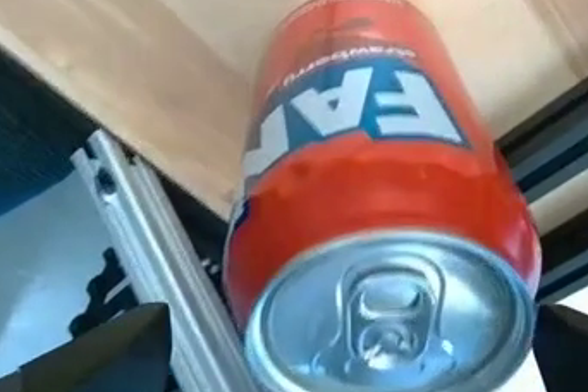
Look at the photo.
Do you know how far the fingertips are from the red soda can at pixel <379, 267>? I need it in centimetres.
About 1.4 cm

